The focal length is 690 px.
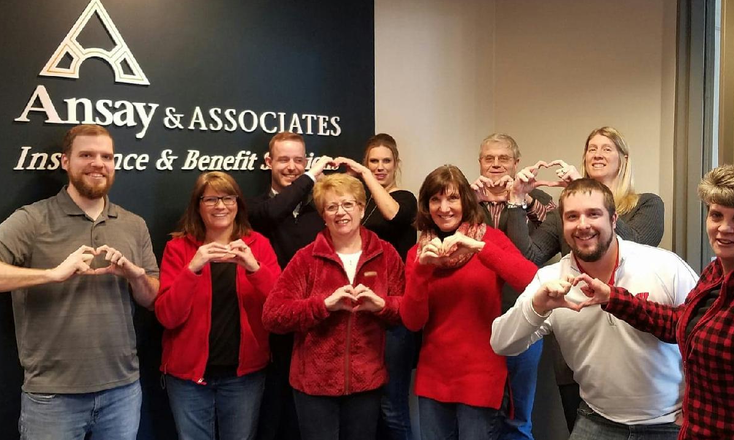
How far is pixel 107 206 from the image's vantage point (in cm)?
277

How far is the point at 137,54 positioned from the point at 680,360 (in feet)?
8.27

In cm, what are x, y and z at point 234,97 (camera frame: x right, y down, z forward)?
(-65, -61, 344)

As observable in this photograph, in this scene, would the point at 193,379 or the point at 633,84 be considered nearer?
the point at 193,379

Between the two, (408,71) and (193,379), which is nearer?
(193,379)

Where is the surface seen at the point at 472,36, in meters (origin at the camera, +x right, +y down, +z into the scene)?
(0.64, -1.11, 4.14)

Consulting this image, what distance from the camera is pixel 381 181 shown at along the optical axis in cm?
332

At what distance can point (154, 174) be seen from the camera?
320 cm

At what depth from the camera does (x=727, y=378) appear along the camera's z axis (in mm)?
1658

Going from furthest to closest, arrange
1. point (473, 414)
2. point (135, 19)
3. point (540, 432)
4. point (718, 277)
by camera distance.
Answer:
1. point (540, 432)
2. point (135, 19)
3. point (473, 414)
4. point (718, 277)

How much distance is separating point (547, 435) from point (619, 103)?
5.97 feet

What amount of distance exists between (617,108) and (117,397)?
277 cm

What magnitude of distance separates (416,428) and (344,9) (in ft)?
7.80

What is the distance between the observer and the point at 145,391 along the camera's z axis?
3178 mm

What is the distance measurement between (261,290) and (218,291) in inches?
8.7

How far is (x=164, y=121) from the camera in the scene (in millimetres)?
3217

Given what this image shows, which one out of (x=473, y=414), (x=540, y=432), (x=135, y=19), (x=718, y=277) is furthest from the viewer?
(x=540, y=432)

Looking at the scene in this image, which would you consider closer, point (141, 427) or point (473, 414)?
point (473, 414)

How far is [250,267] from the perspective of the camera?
276cm

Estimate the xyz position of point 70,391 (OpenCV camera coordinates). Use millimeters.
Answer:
(-1074, 624, 2580)

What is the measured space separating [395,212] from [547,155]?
4.11ft

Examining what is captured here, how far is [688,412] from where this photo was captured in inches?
70.7

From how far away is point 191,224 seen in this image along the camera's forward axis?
2.96m
